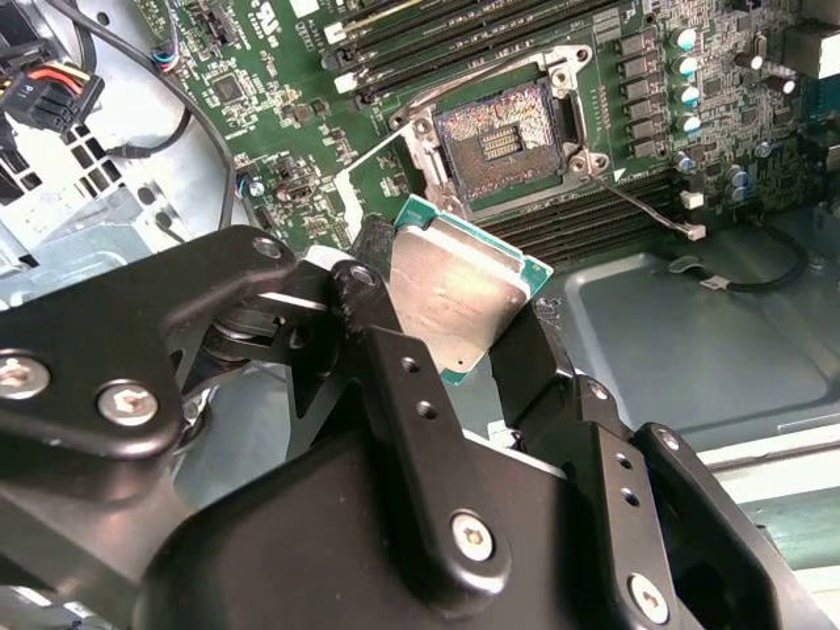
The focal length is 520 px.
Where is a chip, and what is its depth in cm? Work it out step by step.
Position in the image: (500, 143)
Endpoints: (447, 159), (553, 125)
Size in the image = sqrt((553 - 447)^2 + (159 - 125)^2) = 111 px
Actual size: about 5.7 cm
Distance = focal length * actual size / size in the image = 520 * 5.7 / 111 = 26.7 cm
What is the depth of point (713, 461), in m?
0.190
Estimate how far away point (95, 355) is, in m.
0.068
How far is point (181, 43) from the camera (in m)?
0.248
